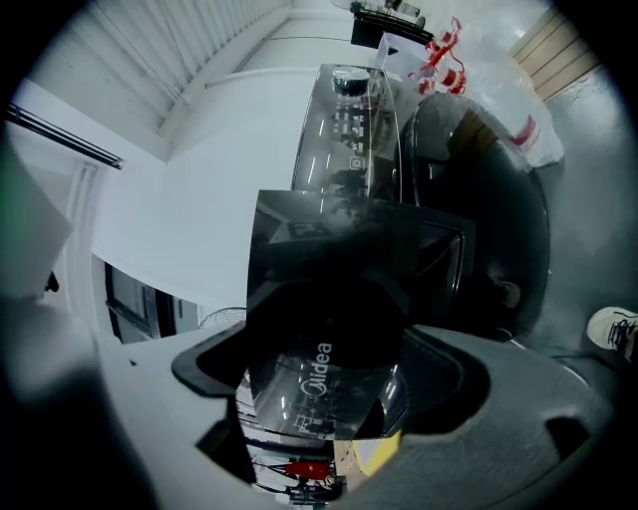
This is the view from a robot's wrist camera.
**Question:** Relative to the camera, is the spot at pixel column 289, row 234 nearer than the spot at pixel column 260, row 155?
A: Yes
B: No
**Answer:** A

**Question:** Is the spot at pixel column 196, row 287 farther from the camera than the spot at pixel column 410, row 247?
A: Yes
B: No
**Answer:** A

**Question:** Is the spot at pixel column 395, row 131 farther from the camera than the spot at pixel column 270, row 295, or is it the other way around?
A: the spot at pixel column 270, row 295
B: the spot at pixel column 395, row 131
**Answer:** B

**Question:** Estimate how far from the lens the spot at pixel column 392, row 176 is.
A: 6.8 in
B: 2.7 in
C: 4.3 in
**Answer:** A

